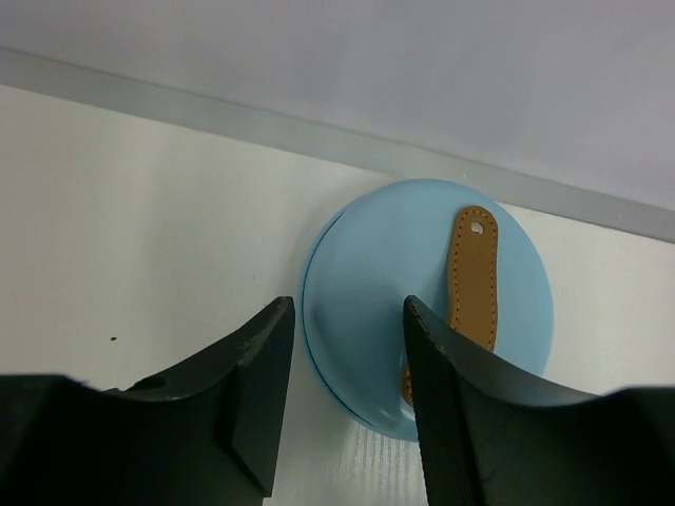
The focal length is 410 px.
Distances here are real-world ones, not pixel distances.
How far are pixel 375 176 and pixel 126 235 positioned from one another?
10.4 centimetres

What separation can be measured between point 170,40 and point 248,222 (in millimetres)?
75

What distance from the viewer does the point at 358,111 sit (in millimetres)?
191

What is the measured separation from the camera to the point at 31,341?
138mm

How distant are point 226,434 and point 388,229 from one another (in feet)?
0.365

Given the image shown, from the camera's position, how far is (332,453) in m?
0.157

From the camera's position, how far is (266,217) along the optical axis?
168 millimetres

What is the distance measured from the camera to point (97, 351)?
0.143 metres

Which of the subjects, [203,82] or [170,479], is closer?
[170,479]

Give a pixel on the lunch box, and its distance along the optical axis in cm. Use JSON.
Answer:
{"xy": [374, 274], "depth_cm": 16.2}

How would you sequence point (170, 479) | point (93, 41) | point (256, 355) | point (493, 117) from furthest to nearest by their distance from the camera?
point (493, 117) → point (93, 41) → point (256, 355) → point (170, 479)

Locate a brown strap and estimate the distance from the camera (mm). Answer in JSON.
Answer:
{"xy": [474, 276], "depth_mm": 166}

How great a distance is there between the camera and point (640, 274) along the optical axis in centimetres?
21.6

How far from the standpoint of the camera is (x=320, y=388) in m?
0.160

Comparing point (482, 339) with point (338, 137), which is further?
point (338, 137)

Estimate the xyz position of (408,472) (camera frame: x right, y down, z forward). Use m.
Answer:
(0.026, 0.088, 0.163)

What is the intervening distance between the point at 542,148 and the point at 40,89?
22.3 cm

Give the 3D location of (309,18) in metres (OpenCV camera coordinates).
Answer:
(-0.012, -0.082, 0.142)

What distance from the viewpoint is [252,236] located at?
16.5cm
